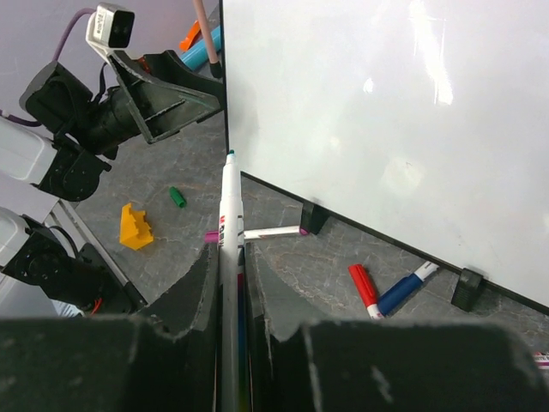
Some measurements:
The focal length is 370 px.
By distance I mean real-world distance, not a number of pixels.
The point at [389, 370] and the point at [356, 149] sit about 30 centimeters from each other.
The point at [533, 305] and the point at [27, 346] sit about 30 centimeters from each other.
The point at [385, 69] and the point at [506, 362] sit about 28 centimeters from each other.
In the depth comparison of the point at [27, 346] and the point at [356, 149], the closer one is the point at [27, 346].
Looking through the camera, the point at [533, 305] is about 26 centimeters away.
